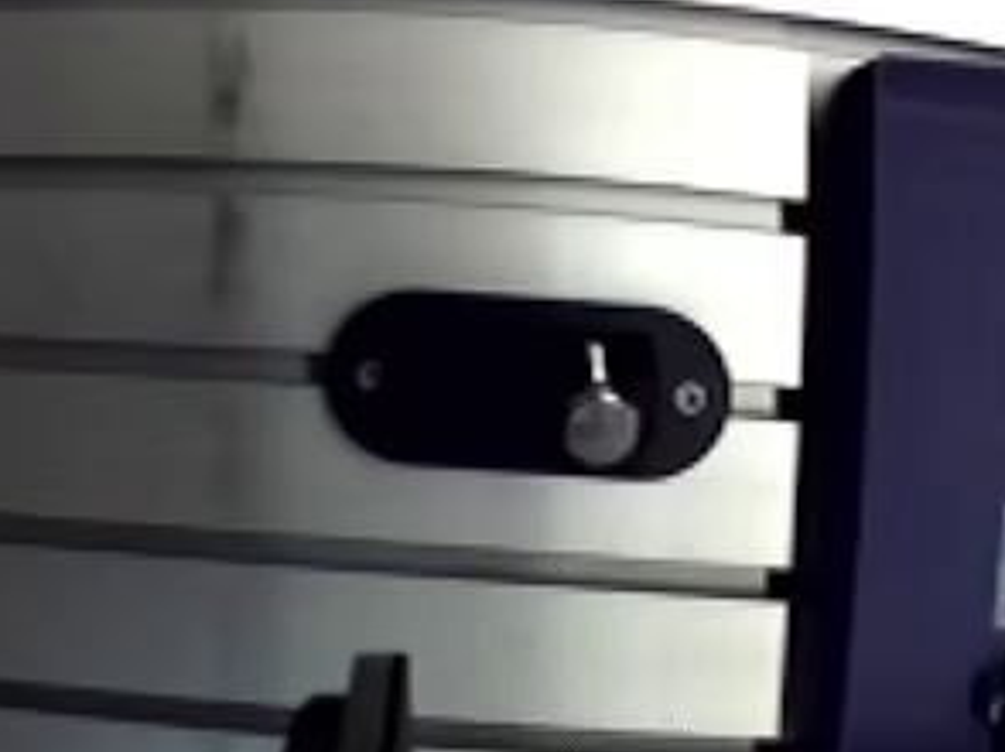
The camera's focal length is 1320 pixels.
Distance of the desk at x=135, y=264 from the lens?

33.6 cm

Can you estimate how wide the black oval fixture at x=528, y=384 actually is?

4.4 cm

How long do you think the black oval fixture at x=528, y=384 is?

10.8 cm

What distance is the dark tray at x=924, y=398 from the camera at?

33.5 cm

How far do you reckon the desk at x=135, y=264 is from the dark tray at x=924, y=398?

21.3 cm

